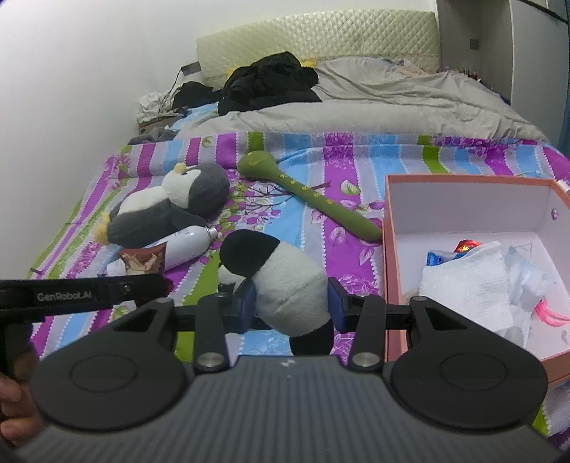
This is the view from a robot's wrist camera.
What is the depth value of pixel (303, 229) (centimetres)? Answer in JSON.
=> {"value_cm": 49.3}
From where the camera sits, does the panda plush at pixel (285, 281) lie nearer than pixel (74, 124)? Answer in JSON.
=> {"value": true}
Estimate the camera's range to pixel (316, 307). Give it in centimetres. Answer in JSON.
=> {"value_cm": 13.5}
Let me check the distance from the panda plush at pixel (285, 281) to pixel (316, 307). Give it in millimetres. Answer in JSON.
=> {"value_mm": 22}
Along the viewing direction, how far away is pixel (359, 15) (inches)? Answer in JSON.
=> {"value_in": 55.4}
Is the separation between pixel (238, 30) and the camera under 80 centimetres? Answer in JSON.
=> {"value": false}
